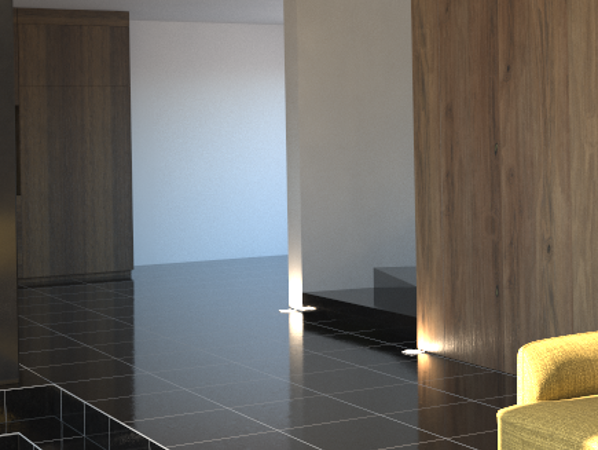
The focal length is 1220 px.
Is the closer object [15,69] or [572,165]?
[572,165]

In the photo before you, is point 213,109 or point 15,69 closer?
point 15,69

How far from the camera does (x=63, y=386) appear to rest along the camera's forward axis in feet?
23.0

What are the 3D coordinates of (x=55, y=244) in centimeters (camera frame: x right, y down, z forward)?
(-240, 18, 1217)

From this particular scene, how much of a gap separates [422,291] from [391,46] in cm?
272

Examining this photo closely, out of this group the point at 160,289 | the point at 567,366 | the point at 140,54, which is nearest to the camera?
the point at 567,366

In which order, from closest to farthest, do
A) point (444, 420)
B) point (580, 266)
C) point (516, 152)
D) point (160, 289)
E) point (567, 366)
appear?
point (567, 366), point (444, 420), point (580, 266), point (516, 152), point (160, 289)

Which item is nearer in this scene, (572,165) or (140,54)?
(572,165)

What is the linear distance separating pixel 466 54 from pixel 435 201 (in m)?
0.96

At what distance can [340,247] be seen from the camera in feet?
32.0

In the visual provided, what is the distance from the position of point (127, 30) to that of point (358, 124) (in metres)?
3.65

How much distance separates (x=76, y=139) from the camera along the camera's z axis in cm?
1221

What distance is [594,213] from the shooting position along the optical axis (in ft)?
20.6

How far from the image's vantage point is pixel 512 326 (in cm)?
697

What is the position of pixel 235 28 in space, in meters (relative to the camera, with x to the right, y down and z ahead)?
(-0.73, -2.26, 13.91)

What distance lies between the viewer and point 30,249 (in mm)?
12060

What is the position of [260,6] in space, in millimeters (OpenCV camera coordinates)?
(-387, -2190, 12102)

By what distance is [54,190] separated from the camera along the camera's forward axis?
39.8 feet

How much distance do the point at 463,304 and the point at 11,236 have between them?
106 inches

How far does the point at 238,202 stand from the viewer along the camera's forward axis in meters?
14.1

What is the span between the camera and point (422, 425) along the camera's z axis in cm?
584

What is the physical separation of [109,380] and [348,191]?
323 centimetres

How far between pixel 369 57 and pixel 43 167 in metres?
3.93
